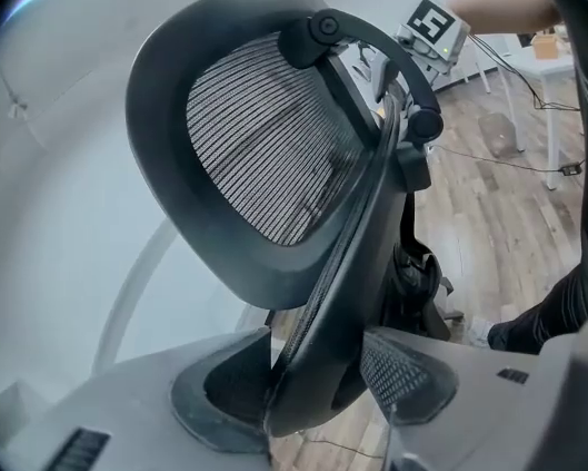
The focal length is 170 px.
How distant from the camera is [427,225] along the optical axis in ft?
3.095

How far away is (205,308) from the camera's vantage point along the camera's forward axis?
139.5 centimetres

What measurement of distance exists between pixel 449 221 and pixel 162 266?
2209 millimetres

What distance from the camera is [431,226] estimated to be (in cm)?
91.2

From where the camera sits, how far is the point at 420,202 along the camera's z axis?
3.558 ft

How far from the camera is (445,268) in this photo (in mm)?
710

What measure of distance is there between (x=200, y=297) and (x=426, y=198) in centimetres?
209.2

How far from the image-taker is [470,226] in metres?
0.690

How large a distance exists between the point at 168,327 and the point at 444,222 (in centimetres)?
226.5

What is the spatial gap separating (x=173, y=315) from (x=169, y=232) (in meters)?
0.723

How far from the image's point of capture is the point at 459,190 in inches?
33.47

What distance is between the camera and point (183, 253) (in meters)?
1.402

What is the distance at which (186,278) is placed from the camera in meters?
1.367

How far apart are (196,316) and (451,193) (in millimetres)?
2316

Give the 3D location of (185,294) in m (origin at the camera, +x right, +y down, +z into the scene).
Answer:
(-0.976, 0.505, 1.326)

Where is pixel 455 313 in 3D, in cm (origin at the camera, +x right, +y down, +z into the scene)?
(78.9, 38.1, 55.7)

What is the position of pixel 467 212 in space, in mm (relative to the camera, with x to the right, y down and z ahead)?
(1090, -171, 743)
